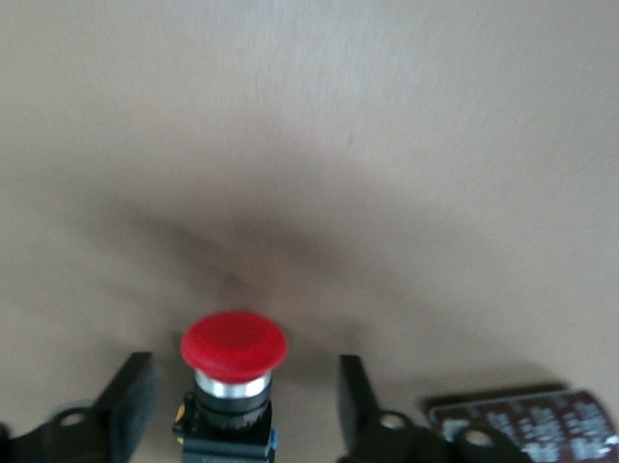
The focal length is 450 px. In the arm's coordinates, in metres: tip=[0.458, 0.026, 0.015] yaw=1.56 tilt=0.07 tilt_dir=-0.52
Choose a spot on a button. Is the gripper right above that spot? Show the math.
Button: pixel (235, 344)
Where the gripper would land: (248, 377)
Gap right in the picture ≈ -0.004 m
Gap up in the picture ≈ 0.014 m
Picture right, in the arm's axes = (cos(yaw), sin(yaw)) = (cos(1.56), sin(1.56)) = (0.011, 1.000)
Picture up, in the arm's axes = (-sin(yaw), cos(yaw)) = (-1.000, 0.011)
Move = gap right × picture right + gap up × picture up = -0.004 × (0.011, 1.000) + 0.014 × (-1.000, 0.011) = (-0.014, -0.004) m
New position = tip + move = (0.458, 0.026) + (-0.014, -0.004) = (0.444, 0.022) m
Distance to move = √((-0.014)² + (-0.004)²) = 0.015 m
Lined up (within 0.02 m)? 0.015 < 0.02, so yes
